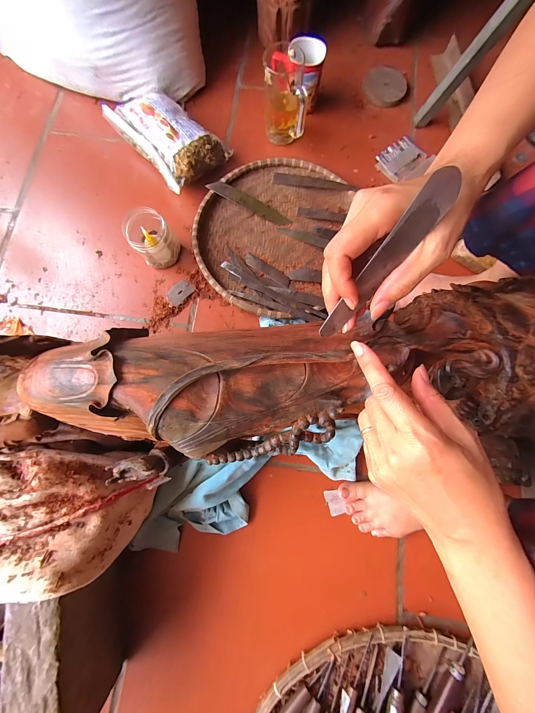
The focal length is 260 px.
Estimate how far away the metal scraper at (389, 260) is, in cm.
19.1
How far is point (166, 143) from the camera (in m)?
0.505
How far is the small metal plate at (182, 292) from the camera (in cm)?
50.7
